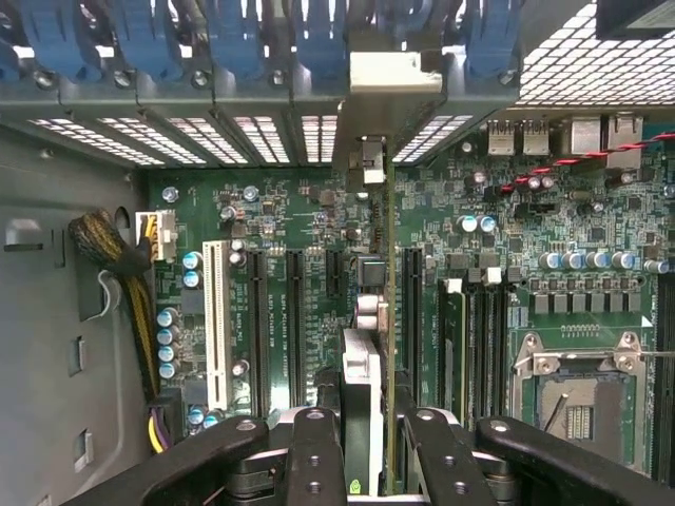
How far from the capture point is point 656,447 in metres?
0.232

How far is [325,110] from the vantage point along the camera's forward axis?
119 millimetres

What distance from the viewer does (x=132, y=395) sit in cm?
20.6

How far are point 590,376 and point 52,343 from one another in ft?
0.843

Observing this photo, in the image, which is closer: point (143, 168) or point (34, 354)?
point (34, 354)

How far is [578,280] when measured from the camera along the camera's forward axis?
0.741 feet

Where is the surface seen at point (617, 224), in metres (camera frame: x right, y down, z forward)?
(0.154, -0.019, 0.226)

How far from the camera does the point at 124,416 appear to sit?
0.198 m

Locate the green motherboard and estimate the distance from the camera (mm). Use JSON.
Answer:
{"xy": [294, 210], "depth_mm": 219}

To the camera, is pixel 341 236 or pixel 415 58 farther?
pixel 341 236

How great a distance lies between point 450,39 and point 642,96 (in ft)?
0.393

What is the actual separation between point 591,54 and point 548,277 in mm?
126

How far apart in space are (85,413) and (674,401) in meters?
0.300

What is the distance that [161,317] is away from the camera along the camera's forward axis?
0.694 ft

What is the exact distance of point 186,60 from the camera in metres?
0.105

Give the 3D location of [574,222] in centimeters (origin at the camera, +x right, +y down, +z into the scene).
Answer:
(13.0, -1.9, 22.4)

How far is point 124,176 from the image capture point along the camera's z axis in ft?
0.659

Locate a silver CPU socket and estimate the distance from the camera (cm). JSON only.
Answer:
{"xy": [574, 394], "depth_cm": 22.8}

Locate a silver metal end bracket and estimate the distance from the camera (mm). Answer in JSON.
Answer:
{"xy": [392, 90], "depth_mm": 104}
